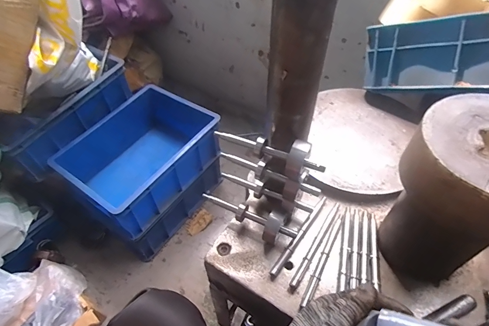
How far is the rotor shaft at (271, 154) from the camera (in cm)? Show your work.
Edges: (215, 134), (324, 166)
Actual size ~ 15.6 cm
Apparent size = sqrt((324 - 215)**2 + (166 - 134)**2) = 114 px
Focal length ~ 330 px
Depth = focal length * actual size / apparent size = 330 * 15.6 / 114 = 45.2 cm
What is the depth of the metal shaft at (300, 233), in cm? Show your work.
Edges: (326, 198), (270, 278)
Actual size ~ 15.3 cm
Apparent size = sqrt((326 - 270)**2 + (278 - 198)**2) = 98 px
Depth = focal length * actual size / apparent size = 330 * 15.3 / 98 = 51.5 cm
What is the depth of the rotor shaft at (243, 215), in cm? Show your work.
Edges: (203, 193), (292, 238)
Actual size ~ 15.8 cm
Apparent size = sqrt((292 - 203)**2 + (238 - 193)**2) = 100 px
Depth = focal length * actual size / apparent size = 330 * 15.8 / 100 = 52.1 cm
